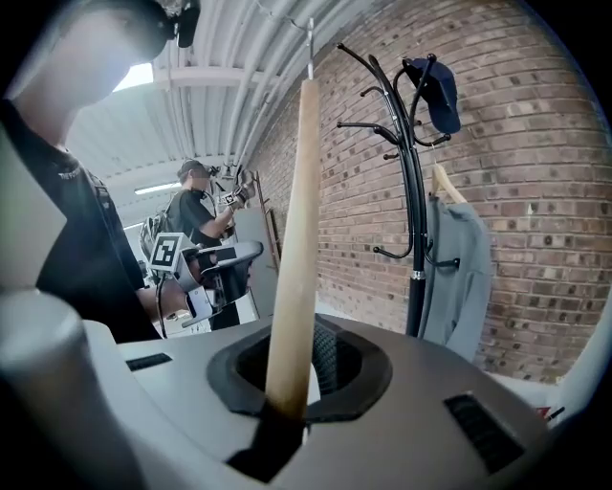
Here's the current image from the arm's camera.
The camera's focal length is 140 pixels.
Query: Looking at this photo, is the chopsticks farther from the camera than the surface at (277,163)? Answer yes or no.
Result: I don't see any chopsticks in this image.
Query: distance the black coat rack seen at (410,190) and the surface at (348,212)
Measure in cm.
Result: roughly 56.9 cm
